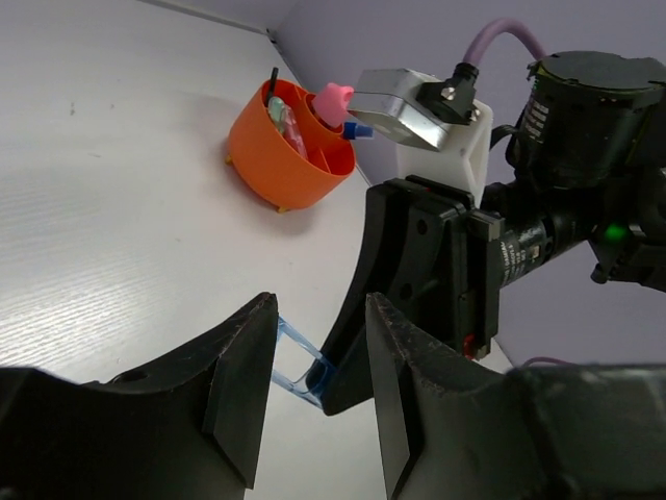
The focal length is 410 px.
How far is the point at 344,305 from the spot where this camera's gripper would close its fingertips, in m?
0.081

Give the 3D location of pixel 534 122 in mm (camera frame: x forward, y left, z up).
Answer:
(209, -103, 69)

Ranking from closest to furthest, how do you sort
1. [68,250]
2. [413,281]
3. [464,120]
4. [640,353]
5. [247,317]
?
1. [247,317]
2. [464,120]
3. [413,281]
4. [68,250]
5. [640,353]

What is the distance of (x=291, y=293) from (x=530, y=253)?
0.288m

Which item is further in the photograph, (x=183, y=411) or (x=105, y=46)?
(x=105, y=46)

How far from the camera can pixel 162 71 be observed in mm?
499

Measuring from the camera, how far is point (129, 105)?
1.415ft

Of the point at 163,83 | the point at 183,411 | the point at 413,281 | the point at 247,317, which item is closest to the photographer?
the point at 183,411

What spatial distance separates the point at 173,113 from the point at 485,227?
1.372 ft

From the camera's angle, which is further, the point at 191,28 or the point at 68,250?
the point at 191,28

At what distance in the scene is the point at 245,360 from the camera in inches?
3.86

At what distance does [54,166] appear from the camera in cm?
33.9

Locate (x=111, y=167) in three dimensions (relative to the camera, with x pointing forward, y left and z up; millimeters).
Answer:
(378, 210, 83)

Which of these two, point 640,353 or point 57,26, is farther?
point 640,353

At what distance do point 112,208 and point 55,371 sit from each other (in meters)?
0.149

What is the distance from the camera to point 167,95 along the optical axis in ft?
1.584

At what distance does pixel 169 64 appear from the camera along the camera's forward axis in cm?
51.4

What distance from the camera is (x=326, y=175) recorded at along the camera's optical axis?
0.463m

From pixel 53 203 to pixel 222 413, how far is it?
32.5cm

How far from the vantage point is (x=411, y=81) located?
0.572 ft

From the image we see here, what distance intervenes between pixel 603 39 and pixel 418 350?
687mm

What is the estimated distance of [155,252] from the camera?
0.366m

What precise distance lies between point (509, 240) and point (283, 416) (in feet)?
0.860

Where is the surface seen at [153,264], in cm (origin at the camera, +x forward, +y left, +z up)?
(35.9, 16.2, -0.7)

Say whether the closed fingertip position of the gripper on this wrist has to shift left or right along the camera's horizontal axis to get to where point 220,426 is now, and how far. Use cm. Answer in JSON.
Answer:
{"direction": "left", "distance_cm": 1.7}

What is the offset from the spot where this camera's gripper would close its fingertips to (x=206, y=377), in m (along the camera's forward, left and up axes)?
(-0.076, 0.018, -0.006)

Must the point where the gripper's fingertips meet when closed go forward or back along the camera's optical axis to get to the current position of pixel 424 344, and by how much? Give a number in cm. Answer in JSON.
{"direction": "back", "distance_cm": 5.6}
